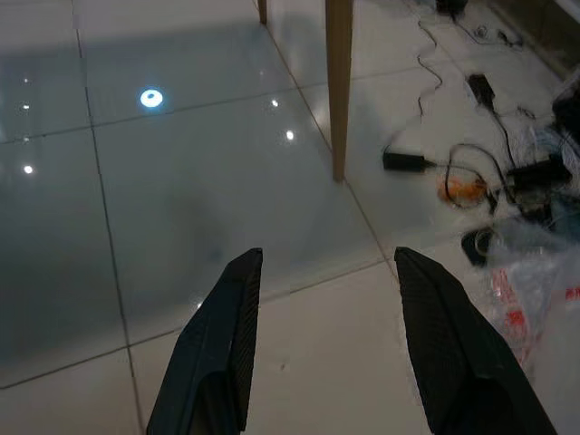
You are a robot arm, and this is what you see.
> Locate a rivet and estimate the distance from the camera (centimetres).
I don't see any rivet in this image.
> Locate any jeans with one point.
I can't tell, because I don't see any jeans.
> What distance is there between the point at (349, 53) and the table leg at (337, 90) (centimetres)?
approx. 7.5 cm
